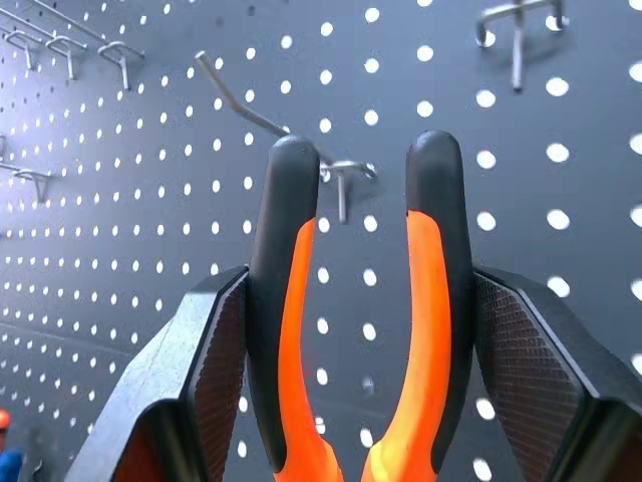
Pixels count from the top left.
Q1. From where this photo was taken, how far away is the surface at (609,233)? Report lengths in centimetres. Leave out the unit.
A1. 12.7

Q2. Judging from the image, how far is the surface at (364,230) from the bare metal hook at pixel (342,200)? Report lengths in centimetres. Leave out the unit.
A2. 1.7

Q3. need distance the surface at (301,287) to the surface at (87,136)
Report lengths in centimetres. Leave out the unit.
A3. 25.3

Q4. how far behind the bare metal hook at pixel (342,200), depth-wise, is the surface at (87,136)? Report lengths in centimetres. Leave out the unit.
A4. 9.9

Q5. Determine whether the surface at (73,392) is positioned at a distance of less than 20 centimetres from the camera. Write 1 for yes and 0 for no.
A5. 0

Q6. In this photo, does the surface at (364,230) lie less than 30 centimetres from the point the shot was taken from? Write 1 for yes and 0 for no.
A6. 1

